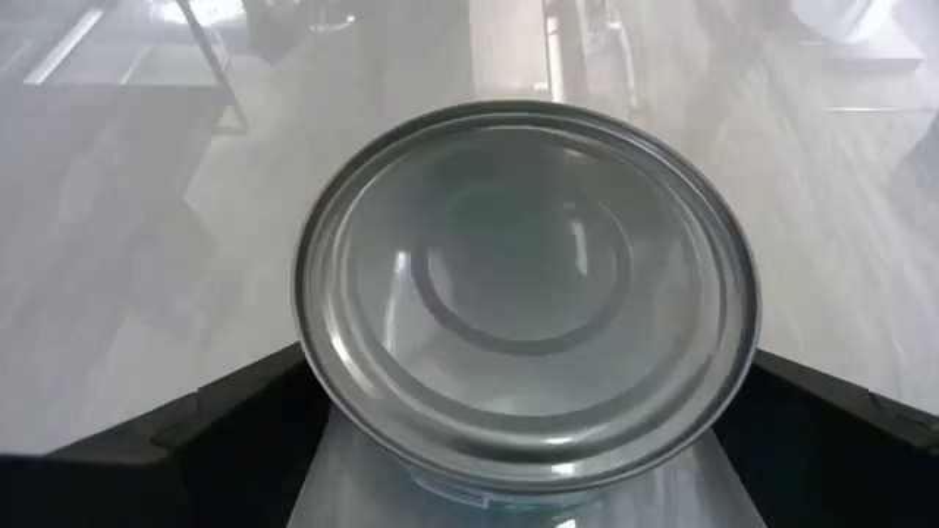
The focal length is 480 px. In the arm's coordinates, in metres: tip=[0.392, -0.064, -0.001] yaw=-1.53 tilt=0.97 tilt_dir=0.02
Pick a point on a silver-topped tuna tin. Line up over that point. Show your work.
Silver-topped tuna tin: pixel (524, 294)
Going straight down, the gripper lands at: (517, 352)
Error right in the image: about -0.001 m
Error up in the image: about 0.002 m
Image right, in the arm's axes = (cos(yaw), sin(yaw)) = (cos(-1.53), sin(-1.53)) = (0.041, -0.999)
Image up, in the arm's axes = (-sin(yaw), cos(yaw)) = (0.999, 0.041)
Move = error right * image right + error up * image up = -0.001 * (0.041, -0.999) + 0.002 * (0.999, 0.041) = (0.002, 0.001) m
New position = tip + move = (0.392, -0.064) + (0.002, 0.001) = (0.394, -0.063) m
Length of the move = sqrt(0.002^2 + 0.001^2) = 0.002 m
Lined up to begin with (within 0.02 m)? 0.002 < 0.02, so yes
